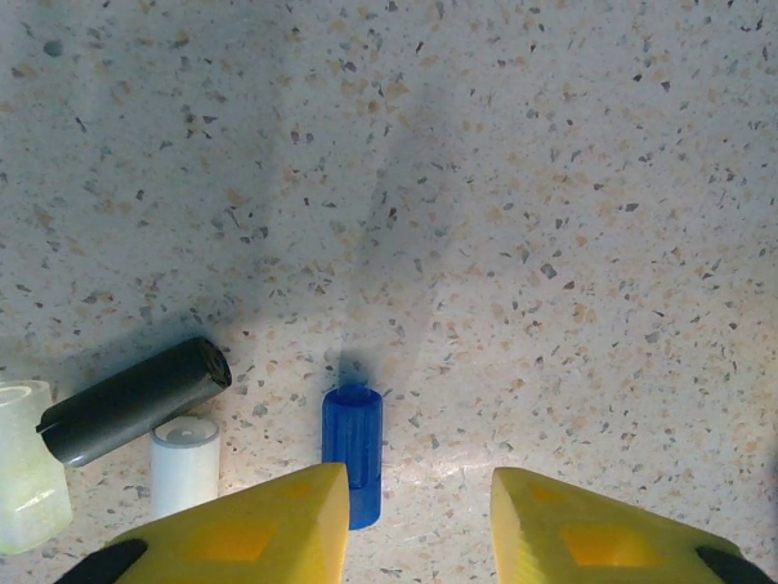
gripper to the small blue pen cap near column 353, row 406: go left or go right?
left

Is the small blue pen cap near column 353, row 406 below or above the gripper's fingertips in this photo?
above

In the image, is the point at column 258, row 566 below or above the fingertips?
below

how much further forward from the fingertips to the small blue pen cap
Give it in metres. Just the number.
0.029

